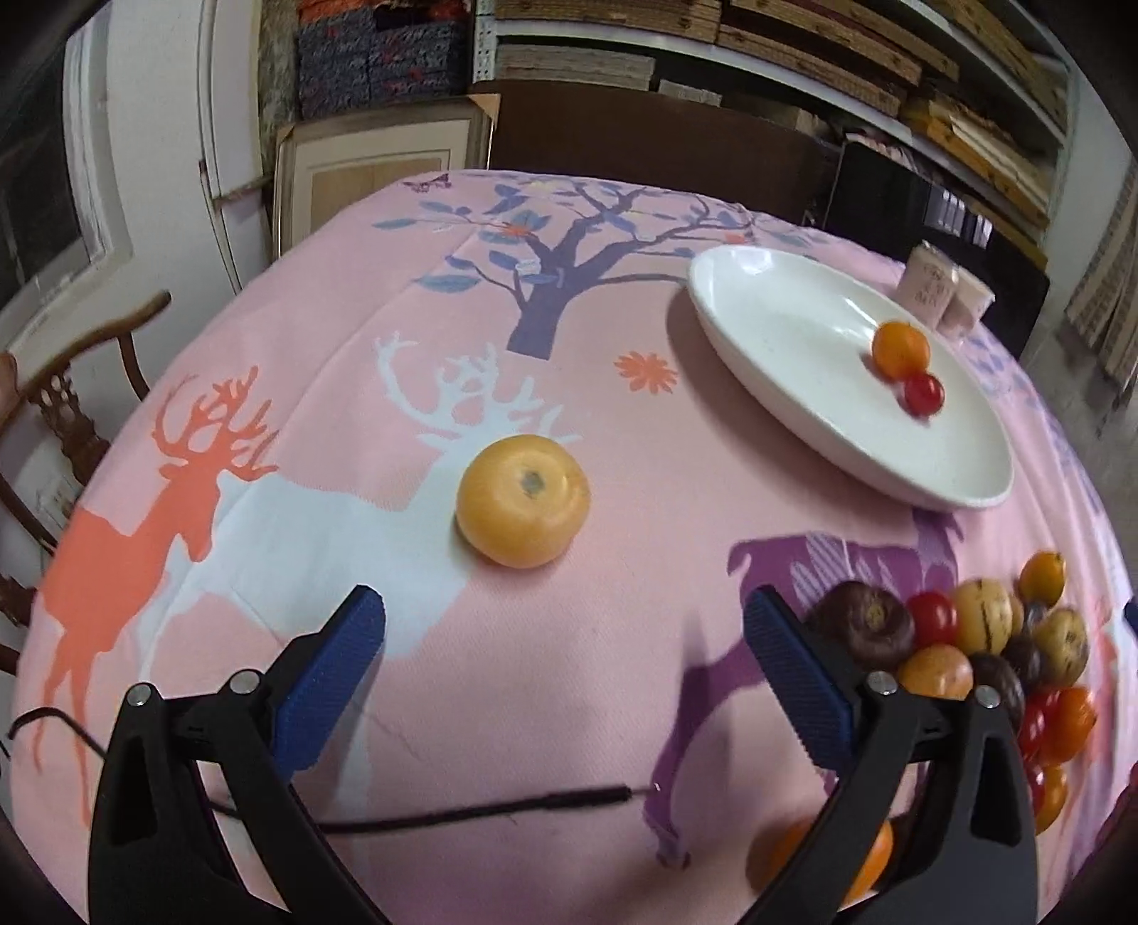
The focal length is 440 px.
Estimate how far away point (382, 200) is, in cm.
38.1
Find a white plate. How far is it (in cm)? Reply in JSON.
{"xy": [796, 398], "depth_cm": 15.9}
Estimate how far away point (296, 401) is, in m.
0.174
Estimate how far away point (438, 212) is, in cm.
35.4
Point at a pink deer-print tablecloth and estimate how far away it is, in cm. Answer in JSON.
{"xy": [341, 442], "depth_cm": 16.4}
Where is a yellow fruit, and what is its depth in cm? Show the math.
Pixel: (523, 501)
Edge pixels: (484, 557), (559, 444)
Apparent size = √((559 − 484)² + (557 − 444)²) = 136 px
Real size ≈ 4.4 cm
Distance = focal length × real size ÷ apparent size = 440 × 4.4 ÷ 136 = 14.2 cm
